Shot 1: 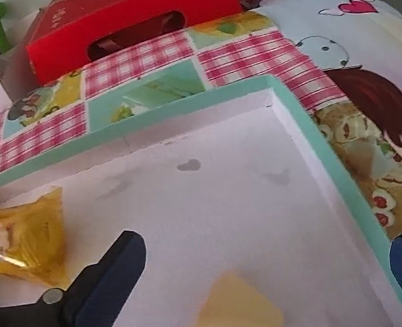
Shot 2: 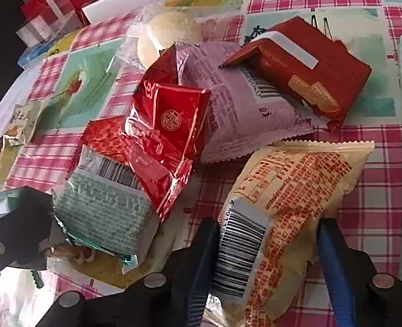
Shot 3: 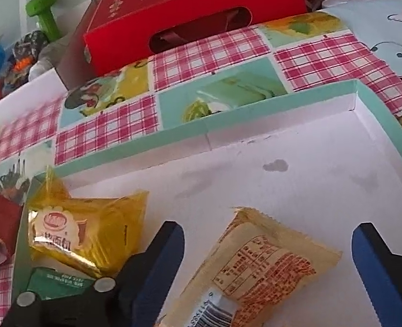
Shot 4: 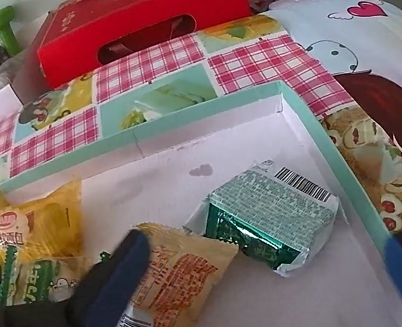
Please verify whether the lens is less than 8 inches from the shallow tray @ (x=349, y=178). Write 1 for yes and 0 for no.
1
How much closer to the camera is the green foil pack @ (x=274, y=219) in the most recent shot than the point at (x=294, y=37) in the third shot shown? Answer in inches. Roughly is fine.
5 inches
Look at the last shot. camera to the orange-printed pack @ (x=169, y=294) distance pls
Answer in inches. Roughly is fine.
approximately 5 inches
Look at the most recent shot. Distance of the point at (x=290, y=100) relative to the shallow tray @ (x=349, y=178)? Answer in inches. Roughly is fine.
approximately 3 inches
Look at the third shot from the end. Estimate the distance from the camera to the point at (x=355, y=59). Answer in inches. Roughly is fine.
approximately 6 inches
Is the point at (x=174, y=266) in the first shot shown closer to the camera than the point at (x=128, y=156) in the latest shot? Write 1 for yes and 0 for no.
1
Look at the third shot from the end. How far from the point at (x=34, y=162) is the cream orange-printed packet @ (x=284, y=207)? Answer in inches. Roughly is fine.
approximately 10 inches
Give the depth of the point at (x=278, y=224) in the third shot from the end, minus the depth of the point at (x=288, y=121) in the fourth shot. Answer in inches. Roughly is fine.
-4 inches
